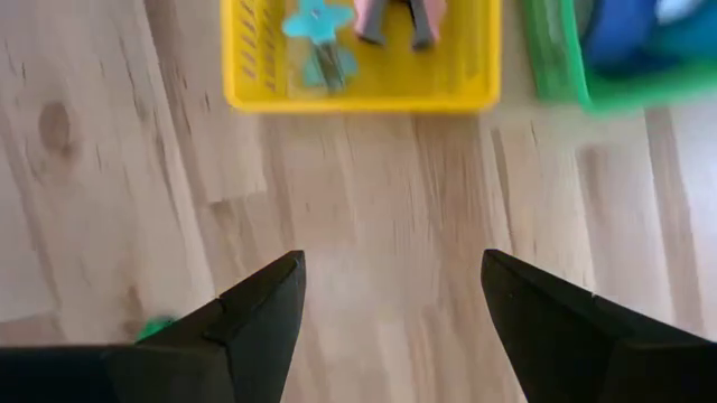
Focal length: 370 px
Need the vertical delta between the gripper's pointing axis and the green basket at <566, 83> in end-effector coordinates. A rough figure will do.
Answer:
5 cm up.
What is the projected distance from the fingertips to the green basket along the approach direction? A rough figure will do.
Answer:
About 8 cm.
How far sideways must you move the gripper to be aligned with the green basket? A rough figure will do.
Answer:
8 cm right.
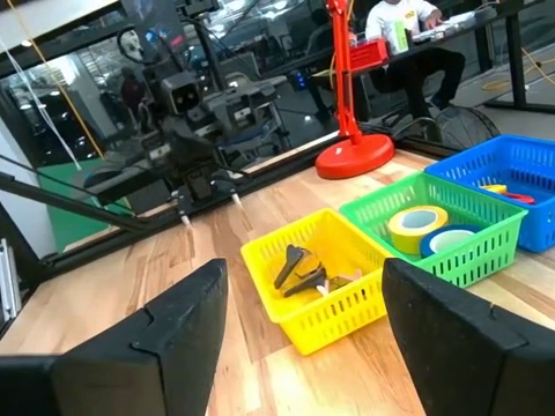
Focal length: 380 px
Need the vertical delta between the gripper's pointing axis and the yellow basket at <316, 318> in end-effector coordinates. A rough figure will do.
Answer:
13 cm down.
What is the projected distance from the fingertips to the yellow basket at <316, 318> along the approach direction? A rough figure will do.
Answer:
About 16 cm.
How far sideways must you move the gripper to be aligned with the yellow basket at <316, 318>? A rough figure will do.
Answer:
2 cm right.
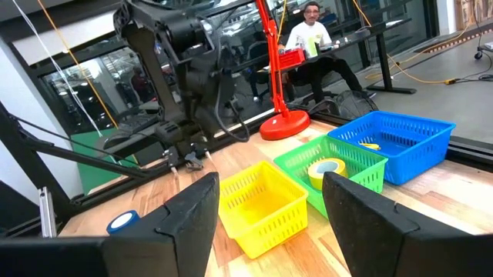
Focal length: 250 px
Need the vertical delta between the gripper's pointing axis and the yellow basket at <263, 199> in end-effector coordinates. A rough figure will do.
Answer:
20 cm down.
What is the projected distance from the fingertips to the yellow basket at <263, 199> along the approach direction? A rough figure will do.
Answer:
About 28 cm.
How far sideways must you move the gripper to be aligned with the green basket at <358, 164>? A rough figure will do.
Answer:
16 cm right.
